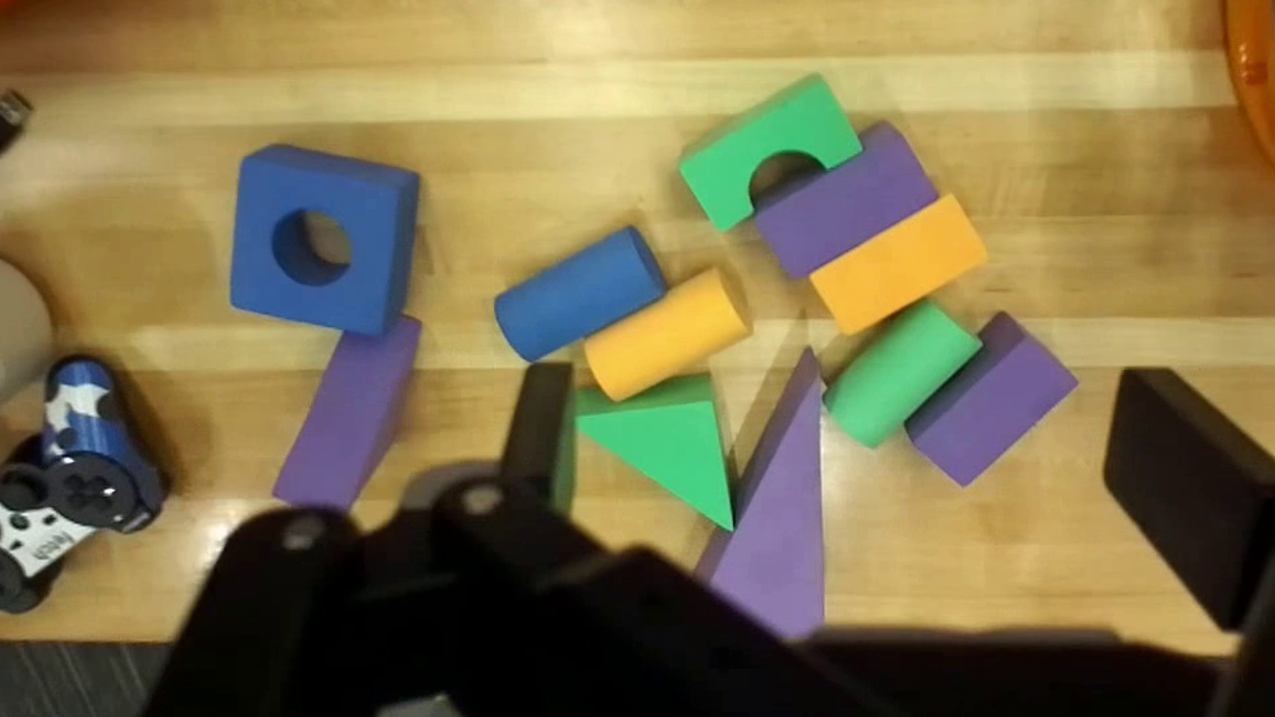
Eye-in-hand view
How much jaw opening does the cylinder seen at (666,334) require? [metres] 0.035 m.
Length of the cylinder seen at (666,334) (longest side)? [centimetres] 7.9 cm.
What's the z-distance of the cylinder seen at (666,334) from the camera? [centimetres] 45.9 cm.
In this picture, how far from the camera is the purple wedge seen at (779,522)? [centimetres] 50.0 cm.
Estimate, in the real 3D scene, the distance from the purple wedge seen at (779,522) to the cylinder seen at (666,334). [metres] 0.120 m.
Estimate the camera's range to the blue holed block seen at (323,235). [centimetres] 49.0 cm.
